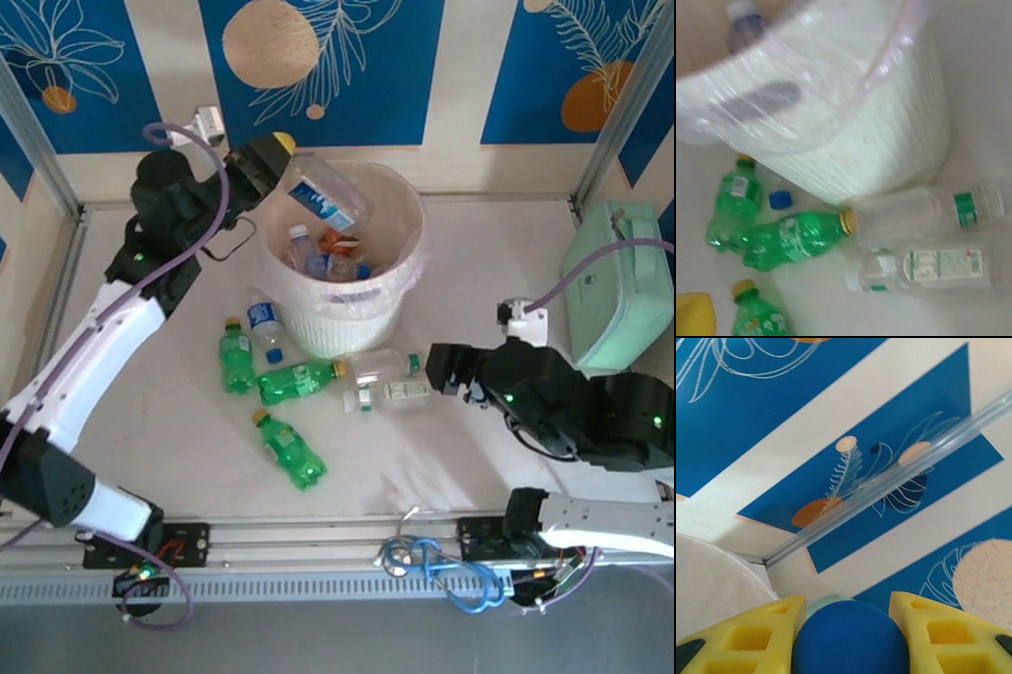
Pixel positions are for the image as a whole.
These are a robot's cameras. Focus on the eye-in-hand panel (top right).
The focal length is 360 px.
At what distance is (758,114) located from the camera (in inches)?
9.62

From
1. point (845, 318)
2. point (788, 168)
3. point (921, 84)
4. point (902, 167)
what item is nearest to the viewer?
point (921, 84)

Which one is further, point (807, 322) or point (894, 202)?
point (807, 322)

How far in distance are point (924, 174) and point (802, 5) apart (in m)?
0.262

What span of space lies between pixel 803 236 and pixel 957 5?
43.5 cm

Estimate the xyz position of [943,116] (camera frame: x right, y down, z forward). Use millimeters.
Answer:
(114, -59, 409)

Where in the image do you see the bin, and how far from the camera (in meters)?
(878, 138), 0.326 meters

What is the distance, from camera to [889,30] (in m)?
0.243

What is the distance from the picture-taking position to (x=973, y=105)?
476 mm

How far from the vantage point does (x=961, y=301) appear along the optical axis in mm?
373

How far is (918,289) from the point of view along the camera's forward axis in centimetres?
34.8

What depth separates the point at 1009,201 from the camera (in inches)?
15.68

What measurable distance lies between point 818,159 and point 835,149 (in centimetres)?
2.1

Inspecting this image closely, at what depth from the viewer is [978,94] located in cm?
48.1

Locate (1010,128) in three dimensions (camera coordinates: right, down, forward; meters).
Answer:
(0.207, -0.049, 0.438)

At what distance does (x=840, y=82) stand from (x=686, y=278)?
455 millimetres

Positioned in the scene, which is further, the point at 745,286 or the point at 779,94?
the point at 745,286

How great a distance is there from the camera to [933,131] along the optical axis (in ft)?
1.274
